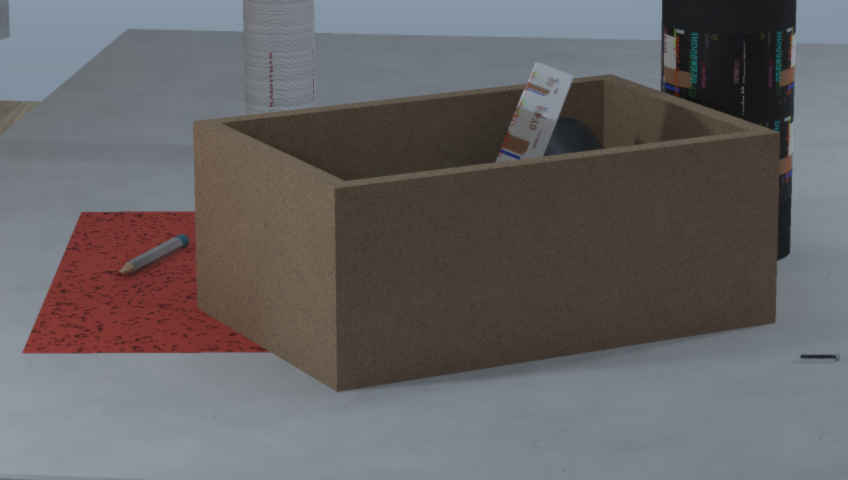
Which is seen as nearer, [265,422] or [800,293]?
[265,422]

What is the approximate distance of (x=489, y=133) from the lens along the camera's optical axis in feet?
6.72

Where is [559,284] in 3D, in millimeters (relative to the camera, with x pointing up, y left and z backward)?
(-26, -80, -1876)

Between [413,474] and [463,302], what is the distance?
0.626 feet

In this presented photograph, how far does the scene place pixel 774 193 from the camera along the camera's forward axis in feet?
6.34

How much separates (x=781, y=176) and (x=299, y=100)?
1.433ft

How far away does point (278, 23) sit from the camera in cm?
234.9

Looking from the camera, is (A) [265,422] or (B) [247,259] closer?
(A) [265,422]

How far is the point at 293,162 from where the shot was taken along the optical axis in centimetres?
185.4

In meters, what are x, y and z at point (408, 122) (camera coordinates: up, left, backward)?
(0.075, 0.010, -2.019)

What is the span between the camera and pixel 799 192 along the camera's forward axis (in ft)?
7.49

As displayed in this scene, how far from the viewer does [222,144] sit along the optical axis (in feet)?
6.32

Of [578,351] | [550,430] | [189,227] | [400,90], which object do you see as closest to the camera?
[550,430]

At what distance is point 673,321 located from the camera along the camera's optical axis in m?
1.92

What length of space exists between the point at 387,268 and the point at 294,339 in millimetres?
84

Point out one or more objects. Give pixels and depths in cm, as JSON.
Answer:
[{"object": "pencil", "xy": [154, 255], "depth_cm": 209.2}]

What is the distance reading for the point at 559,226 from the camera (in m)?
1.87

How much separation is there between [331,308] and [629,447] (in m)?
0.20
